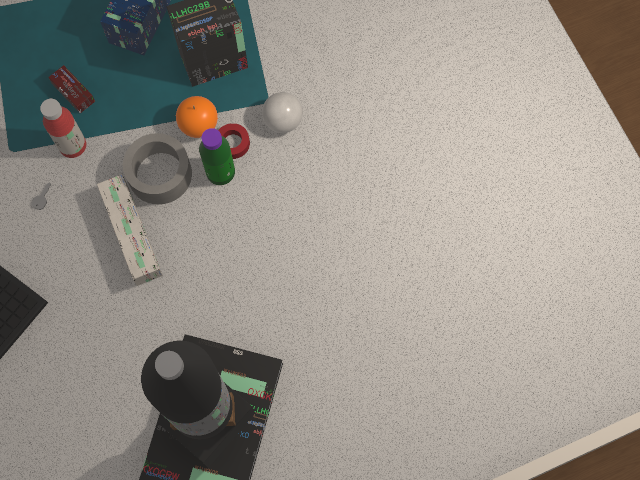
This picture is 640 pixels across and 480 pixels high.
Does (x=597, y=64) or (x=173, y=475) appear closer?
(x=173, y=475)

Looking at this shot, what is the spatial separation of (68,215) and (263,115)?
1.164 ft

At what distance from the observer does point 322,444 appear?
1.55 meters

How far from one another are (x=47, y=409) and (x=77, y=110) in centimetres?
49.8

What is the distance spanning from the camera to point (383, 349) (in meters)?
1.59

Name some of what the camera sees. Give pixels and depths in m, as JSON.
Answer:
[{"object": "bottle", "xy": [187, 389], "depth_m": 1.180}]

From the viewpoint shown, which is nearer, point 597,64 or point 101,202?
point 101,202

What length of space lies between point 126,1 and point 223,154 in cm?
33.5

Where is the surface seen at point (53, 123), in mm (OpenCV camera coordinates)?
(-410, -179, 1585)

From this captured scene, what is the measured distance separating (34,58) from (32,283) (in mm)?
399

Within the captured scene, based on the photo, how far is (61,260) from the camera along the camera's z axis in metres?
1.64

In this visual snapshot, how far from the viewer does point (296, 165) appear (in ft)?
5.55

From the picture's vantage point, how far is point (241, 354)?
156.7cm

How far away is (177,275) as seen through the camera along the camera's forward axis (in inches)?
64.34

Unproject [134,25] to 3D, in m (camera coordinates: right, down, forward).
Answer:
(-0.304, -0.352, 1.689)

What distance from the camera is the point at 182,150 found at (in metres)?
1.65

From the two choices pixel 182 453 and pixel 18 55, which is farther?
pixel 18 55

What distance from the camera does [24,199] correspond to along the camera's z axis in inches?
65.98
